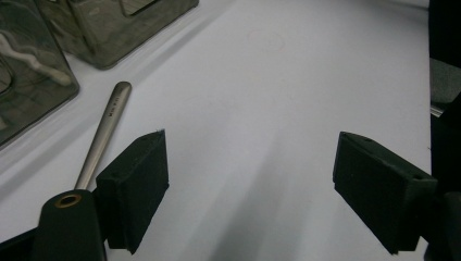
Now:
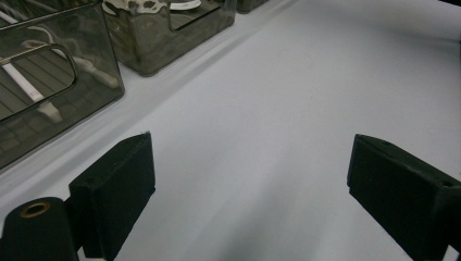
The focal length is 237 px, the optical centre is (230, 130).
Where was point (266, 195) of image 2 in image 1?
[241, 188]
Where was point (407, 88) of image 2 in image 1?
[378, 64]
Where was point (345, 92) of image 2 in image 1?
[317, 73]
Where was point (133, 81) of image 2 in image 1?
[88, 75]
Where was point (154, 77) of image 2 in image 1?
[113, 70]
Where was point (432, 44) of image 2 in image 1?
[400, 16]
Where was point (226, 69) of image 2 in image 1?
[193, 55]
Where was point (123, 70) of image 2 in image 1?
[76, 64]
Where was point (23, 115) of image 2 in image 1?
out of view
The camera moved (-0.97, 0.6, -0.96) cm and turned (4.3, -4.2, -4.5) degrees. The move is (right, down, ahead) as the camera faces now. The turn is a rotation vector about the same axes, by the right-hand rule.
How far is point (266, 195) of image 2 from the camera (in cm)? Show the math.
Match in image 1: (241, 188)
Lens distortion: small
With the camera's turn undone = (241, 188) rotated by (-4.3, 4.2, 4.5) degrees = (253, 209)
Disparity in y = 209 − 195 = 14 px
Pixels from centre = 209 − 130 = 79 px
Depth = (focal length × move down − pixels from centre × move ahead) / disparity = (237 × 0.6 − 79 × (-0.96)) / 14 = (142.2 − (-75.84)) / 14 = 218.04 / 14 = 15.6 cm
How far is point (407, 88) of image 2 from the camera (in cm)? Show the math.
Match in image 1: (378, 64)
Lens distortion: small
With the camera's turn undone = (378, 64) rotated by (-4.3, 4.2, 4.5) degrees = (405, 93)
Disparity in y = 93 − 88 = 5 px, too small to triangulate
Depth by eye ≈ 25.1 cm
